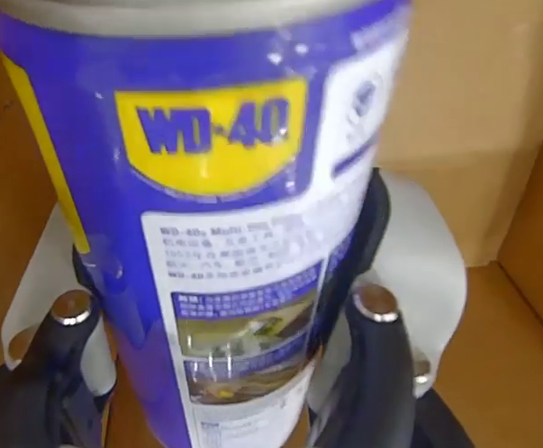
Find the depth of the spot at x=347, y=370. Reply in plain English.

About 80 millimetres.

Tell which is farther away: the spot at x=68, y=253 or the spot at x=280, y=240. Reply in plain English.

That's the spot at x=68, y=253.

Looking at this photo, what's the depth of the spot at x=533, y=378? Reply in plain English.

About 213 millimetres from the camera.

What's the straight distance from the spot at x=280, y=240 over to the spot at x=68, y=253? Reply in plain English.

Estimated: 57 millimetres.

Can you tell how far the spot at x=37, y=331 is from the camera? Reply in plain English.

79 millimetres.

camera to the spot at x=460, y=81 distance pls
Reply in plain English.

I'd estimate 185 millimetres.

